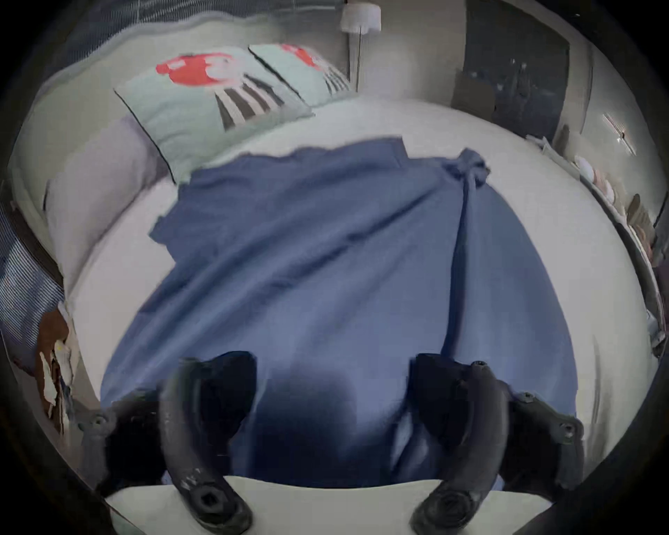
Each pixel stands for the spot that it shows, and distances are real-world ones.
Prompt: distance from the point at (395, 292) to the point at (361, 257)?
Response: ~3.6 centimetres.

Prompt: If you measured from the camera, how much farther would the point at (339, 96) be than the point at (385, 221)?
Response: ~45.8 centimetres.

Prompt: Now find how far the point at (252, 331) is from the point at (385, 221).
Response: ~13.3 centimetres.

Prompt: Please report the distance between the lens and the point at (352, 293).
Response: ~13.2 centimetres.

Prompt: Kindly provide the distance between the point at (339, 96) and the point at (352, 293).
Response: ~87.1 centimetres.

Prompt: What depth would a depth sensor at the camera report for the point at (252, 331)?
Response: ~11.9 centimetres.

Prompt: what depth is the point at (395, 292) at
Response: ~13.2 centimetres.

